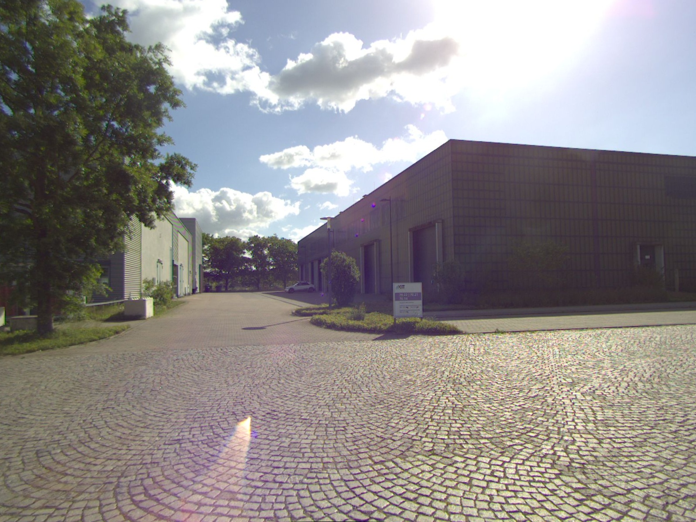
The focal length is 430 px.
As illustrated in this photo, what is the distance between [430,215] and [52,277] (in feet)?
81.7

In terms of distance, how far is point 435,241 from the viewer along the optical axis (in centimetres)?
2984

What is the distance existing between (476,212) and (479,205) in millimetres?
584

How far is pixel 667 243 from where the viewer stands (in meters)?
33.4

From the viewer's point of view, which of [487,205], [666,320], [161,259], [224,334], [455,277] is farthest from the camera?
[161,259]

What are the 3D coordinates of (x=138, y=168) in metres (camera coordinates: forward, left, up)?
(10.51, 5.20, 2.19)

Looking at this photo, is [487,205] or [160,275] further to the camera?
[160,275]

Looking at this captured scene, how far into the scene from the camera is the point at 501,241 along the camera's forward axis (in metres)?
29.4

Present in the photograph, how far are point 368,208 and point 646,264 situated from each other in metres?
24.9

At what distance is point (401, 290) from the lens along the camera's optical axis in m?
12.9

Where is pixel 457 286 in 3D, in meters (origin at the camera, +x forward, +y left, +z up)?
(22.95, -5.82, -1.29)

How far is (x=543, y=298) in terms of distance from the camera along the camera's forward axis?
21790 mm

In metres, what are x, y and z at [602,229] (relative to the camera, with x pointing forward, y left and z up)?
(31.79, -18.58, 2.25)

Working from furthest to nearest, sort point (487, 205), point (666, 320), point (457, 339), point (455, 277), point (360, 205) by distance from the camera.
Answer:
point (360, 205), point (487, 205), point (455, 277), point (666, 320), point (457, 339)

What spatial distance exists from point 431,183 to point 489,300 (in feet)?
40.4

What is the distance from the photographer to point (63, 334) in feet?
36.5

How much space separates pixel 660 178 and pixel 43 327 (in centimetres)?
3983

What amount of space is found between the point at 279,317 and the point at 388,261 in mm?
24512

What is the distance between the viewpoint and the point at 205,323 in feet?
47.5

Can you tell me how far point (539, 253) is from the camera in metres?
24.9

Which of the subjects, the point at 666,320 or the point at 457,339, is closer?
the point at 457,339

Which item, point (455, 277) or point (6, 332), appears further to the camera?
point (455, 277)

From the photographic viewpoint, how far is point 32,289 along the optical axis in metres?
11.6
